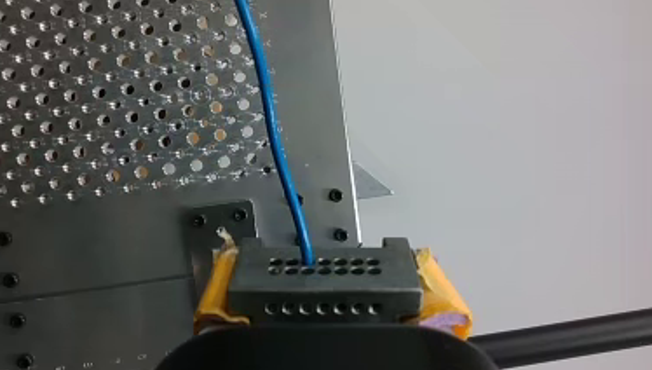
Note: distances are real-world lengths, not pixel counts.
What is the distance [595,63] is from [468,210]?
0.156 metres

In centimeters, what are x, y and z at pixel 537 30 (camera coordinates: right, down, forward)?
(16.8, -12.3, 42.6)

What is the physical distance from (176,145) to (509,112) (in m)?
0.263

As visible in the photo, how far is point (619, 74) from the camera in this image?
0.435 metres

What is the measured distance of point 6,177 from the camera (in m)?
0.371

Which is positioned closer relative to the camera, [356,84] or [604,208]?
[356,84]

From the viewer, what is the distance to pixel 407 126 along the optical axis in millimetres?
420

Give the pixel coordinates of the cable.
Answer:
(269,103)

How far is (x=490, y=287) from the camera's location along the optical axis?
1.457ft

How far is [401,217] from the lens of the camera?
42.8 cm

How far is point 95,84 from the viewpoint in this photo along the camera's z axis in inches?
14.70

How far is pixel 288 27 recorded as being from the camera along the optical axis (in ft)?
1.259

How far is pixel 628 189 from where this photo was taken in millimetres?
445

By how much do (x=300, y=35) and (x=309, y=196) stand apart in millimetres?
117

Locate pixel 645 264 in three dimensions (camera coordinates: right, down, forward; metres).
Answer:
(0.272, 0.068, 0.452)

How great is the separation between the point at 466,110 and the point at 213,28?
0.206 metres

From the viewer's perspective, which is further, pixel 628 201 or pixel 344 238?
pixel 628 201
